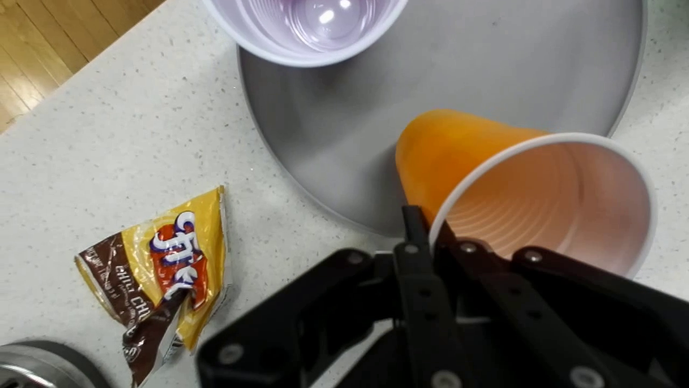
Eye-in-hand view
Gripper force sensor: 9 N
**Question:** At what distance from the camera does the orange cup located at (463, 146) appear?
**Answer:** Approximately 0.155 metres.

**Question:** How far does the surface at (74, 122) lie from the point of view of this shot?
**Answer:** Approximately 0.291 metres.

**Question:** When you look at this picture and think about how far things are from the camera, which would you say is nearer, the surface at (79, 27) or the surface at (271, 92)?
**Answer:** The surface at (271, 92).

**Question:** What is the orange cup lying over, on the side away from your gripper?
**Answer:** A round plate

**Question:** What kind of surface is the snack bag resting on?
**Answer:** A white speckled countertop

**Question:** What's the distance from my viewpoint to the surface at (427, 106)?
**Answer:** Approximately 0.279 metres.

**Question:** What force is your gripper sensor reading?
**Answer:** My gripper force sensor reads 9 N.

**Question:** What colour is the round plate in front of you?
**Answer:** Grey

